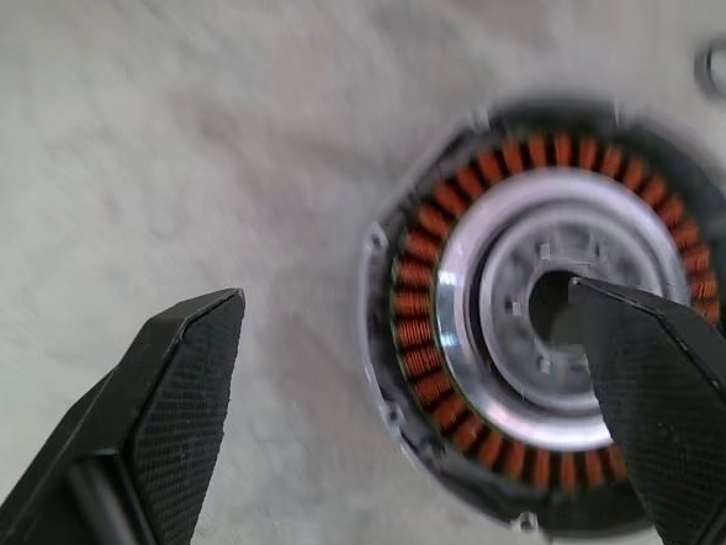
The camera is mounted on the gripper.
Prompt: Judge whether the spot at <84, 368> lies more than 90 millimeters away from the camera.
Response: Yes

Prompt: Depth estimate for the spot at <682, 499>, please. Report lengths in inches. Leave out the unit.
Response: 2.7

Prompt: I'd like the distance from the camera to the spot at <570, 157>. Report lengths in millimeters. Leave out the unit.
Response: 136

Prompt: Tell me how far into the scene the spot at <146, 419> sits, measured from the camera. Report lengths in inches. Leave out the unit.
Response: 2.4

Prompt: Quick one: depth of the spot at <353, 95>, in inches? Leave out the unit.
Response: 6.1

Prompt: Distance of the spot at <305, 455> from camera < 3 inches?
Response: No

